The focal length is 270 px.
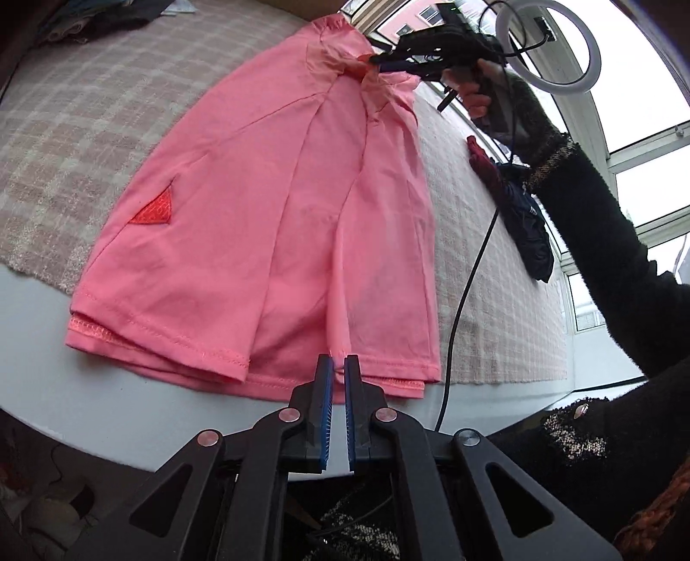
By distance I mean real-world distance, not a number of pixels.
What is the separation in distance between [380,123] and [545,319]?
0.642 meters

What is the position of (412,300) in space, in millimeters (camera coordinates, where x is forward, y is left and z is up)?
(194, -54, -7)

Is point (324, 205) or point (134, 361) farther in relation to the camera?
point (324, 205)

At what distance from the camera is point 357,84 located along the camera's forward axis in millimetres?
272

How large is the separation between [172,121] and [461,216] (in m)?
0.348

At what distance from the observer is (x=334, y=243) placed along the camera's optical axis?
17.4 centimetres

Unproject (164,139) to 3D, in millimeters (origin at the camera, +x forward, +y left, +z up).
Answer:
(121, 113, 98)

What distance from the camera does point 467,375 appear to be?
0.244m

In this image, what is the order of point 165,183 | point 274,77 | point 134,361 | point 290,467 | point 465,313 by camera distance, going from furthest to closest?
point 465,313 → point 274,77 → point 165,183 → point 134,361 → point 290,467

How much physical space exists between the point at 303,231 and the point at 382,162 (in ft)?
0.392

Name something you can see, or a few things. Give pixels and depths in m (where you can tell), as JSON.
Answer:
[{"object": "dark garment", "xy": [525, 225], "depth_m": 0.467}, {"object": "ring light", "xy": [548, 47]}, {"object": "pink T-shirt", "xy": [276, 207], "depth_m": 0.154}, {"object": "checked blanket", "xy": [77, 143]}]

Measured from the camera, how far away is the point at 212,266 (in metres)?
0.124

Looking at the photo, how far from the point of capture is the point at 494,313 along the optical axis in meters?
0.322

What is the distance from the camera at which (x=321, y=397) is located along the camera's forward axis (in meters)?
0.086

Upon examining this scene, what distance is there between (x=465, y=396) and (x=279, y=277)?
0.220m

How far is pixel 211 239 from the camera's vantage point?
126mm

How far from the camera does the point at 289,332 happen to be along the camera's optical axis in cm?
14.2

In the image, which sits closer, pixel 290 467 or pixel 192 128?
pixel 290 467
